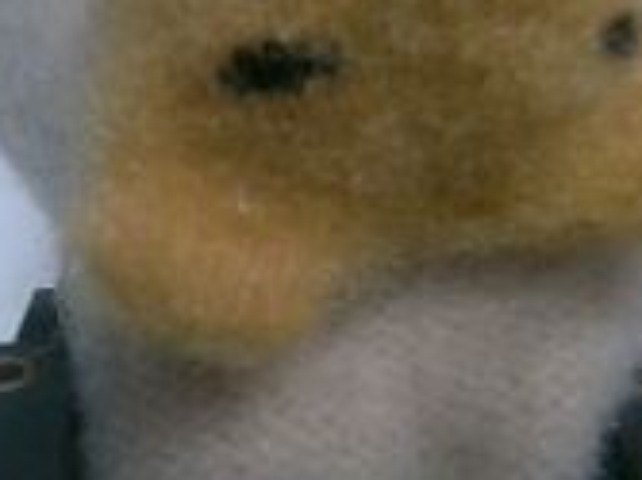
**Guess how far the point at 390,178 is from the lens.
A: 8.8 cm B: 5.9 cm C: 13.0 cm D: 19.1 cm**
B: 5.9 cm

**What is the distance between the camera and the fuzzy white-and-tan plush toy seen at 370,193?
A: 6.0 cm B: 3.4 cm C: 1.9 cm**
A: 6.0 cm

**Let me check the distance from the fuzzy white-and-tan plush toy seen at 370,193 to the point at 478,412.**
2.0 cm

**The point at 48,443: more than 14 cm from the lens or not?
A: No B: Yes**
A: No

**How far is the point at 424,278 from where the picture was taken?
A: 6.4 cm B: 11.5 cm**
A: 6.4 cm

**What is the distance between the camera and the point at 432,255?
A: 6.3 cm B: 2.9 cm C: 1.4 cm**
A: 6.3 cm

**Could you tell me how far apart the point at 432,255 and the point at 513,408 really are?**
1.4 cm

